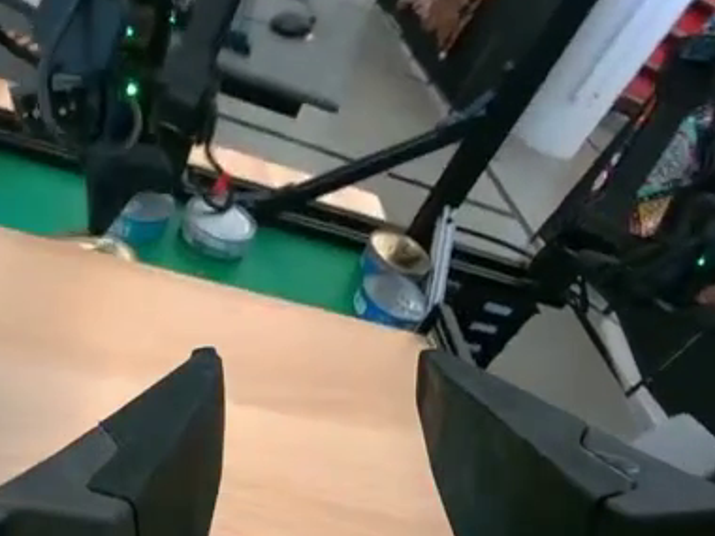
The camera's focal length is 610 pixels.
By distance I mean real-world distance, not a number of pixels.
The Euclidean distance from point (429, 508) to point (510, 256) measures 67.8 cm.
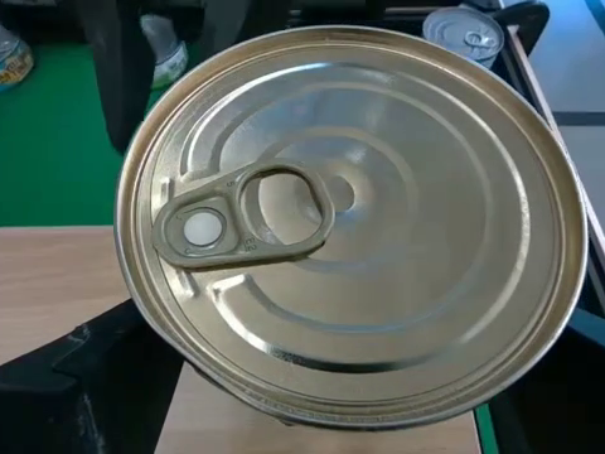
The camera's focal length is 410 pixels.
The Euclidean distance from point (265, 353) to point (475, 227) measures 4.7 cm.
